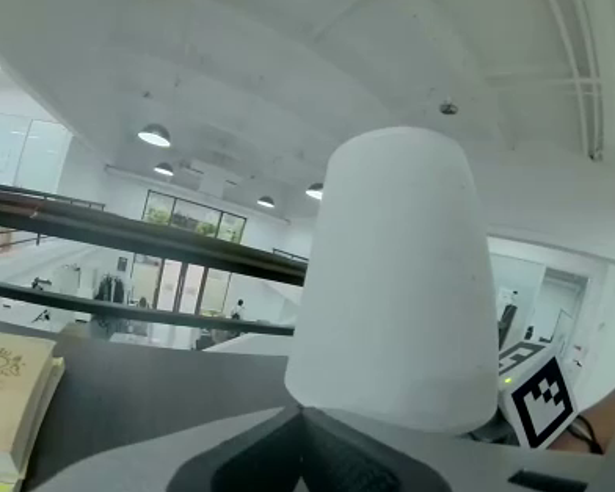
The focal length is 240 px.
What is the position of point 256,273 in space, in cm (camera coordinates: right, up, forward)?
(-14.5, -7.6, 66.1)

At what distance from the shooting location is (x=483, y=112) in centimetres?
279.5

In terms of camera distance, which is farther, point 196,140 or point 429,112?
point 196,140

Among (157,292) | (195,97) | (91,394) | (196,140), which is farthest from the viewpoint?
(157,292)

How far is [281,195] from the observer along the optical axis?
23.217 feet

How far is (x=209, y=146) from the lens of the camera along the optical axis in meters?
5.71

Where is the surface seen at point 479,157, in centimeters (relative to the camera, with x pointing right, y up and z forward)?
(292.9, 162.9, 360.8)

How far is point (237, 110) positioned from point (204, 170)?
2299mm

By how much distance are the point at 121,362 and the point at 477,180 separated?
4743 millimetres

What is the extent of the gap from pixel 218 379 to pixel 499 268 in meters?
5.79

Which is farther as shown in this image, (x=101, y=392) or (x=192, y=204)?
(x=192, y=204)

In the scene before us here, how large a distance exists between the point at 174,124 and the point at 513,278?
314.55 inches

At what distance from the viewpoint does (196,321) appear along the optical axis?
2.048 feet

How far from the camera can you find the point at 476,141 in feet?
11.43

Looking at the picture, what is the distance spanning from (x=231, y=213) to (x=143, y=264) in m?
3.20

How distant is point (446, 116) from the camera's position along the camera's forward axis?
3289 mm

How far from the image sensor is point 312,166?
20.016ft

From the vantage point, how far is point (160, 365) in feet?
1.37

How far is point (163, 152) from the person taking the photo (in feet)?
19.39

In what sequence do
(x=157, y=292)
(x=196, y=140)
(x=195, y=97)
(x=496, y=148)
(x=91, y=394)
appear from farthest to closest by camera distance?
(x=157, y=292)
(x=196, y=140)
(x=195, y=97)
(x=496, y=148)
(x=91, y=394)

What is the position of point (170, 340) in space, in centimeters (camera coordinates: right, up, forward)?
(-418.1, -275.3, 613.3)

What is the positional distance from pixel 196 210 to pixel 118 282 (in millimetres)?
3301

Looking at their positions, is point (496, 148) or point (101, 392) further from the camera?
point (496, 148)
